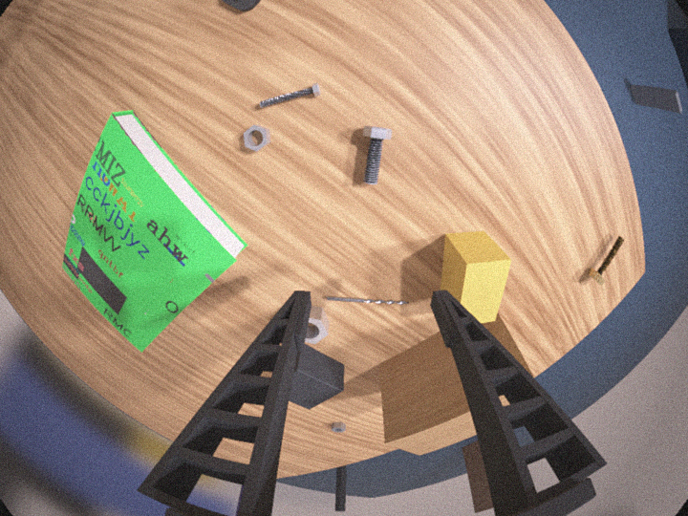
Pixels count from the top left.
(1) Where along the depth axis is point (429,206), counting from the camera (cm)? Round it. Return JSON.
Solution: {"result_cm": 15}
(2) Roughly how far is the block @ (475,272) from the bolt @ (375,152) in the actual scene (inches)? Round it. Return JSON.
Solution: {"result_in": 3}
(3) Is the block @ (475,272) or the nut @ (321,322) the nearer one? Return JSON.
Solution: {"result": "block"}
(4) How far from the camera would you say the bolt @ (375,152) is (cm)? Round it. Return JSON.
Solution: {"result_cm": 12}
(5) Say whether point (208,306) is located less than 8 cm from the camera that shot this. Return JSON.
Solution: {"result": false}
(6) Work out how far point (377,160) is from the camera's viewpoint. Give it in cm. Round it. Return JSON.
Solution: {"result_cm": 13}
